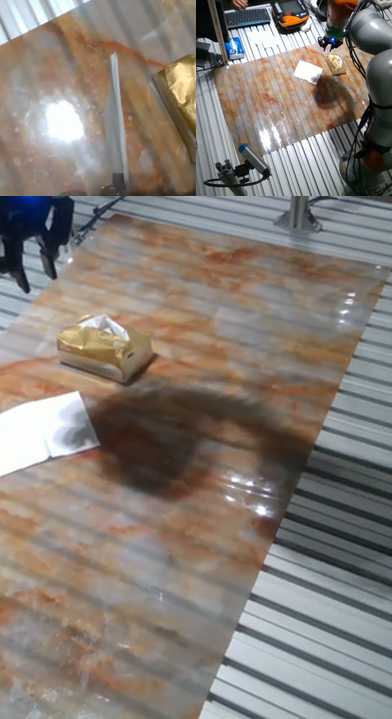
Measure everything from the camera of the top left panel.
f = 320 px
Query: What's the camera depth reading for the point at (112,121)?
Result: 458 mm.
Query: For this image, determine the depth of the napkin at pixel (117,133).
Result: 456 mm.
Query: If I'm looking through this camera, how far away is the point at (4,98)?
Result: 458 mm.
